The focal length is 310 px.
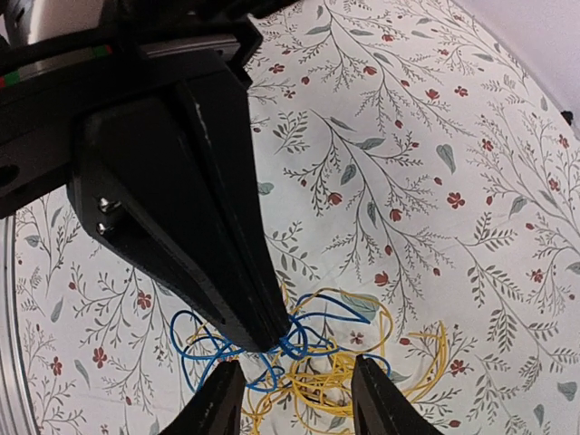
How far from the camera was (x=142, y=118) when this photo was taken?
0.061 metres

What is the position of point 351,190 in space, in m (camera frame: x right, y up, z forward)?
(0.051, 0.021, 0.261)

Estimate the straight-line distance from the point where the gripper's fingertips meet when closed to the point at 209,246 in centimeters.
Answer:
5.3

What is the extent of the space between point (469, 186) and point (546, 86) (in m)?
0.253

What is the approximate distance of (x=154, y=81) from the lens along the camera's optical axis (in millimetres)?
65

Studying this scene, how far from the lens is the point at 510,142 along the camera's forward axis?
266 mm

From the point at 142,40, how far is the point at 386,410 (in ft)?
0.374

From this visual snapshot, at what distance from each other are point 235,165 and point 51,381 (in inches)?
12.53

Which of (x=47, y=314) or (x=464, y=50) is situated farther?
(x=464, y=50)

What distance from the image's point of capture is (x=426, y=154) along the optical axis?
0.880 ft

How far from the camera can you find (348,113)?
292 mm

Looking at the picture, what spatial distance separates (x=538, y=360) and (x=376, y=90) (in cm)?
30.8

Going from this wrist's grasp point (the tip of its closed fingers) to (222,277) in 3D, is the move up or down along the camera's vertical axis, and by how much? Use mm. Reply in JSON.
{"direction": "up", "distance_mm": 36}

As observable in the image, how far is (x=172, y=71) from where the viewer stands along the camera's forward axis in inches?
2.72

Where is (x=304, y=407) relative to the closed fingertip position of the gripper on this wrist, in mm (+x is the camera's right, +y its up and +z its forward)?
(8, -90, 106)

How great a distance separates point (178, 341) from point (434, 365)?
0.203 metres

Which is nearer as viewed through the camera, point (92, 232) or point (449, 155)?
point (92, 232)

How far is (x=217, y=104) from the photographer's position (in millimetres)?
75

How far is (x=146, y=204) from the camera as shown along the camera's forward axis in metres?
0.062

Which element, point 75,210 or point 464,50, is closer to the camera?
point 75,210

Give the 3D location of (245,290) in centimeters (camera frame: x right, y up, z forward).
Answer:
(-1.2, -2.0, 8.1)

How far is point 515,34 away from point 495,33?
34 mm

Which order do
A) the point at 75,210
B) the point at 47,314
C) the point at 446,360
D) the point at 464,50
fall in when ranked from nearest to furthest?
the point at 75,210 → the point at 446,360 → the point at 47,314 → the point at 464,50

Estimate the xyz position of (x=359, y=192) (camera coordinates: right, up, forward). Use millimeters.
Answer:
(58, 20, 259)

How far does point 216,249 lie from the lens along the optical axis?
0.075 metres

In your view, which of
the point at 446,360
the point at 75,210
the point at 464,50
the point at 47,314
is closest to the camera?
the point at 75,210

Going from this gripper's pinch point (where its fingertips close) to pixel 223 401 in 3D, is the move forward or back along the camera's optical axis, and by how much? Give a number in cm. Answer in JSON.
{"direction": "back", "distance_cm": 1.8}
